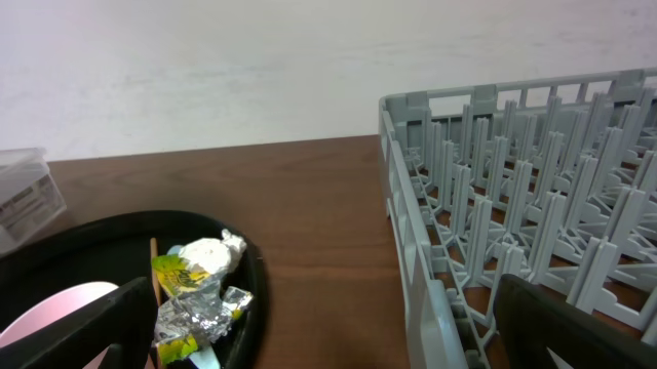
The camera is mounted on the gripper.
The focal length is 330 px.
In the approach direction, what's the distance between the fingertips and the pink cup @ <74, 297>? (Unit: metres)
~0.099 metres
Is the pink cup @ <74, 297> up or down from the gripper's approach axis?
down
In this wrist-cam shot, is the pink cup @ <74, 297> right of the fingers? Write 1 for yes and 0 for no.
0
